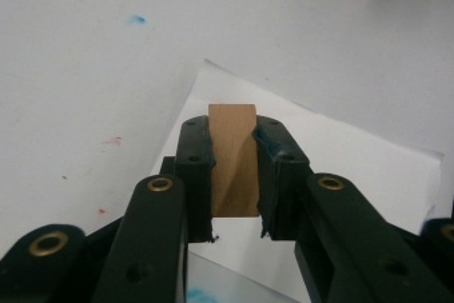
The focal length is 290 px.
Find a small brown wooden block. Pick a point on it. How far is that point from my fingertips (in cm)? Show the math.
Where the fingertips would meet: at (228, 147), depth ~ 10.8 cm
Small brown wooden block: at (234, 158), depth ~ 9.3 cm
Ahead = object depth - fingertip depth = 9.3 - 10.8 = -1.5 cm
Right of the fingertips ~ 0.1 cm
Down from the fingertips ~ 0.4 cm
Straight-line distance = sqrt(ahead**2 + right**2 + down**2) = sqrt((-1.5)**2 + 0.1**2 + 0.4**2) = 1.6 cm
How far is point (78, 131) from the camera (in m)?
0.181
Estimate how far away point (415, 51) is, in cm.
19.3
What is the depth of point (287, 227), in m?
0.082
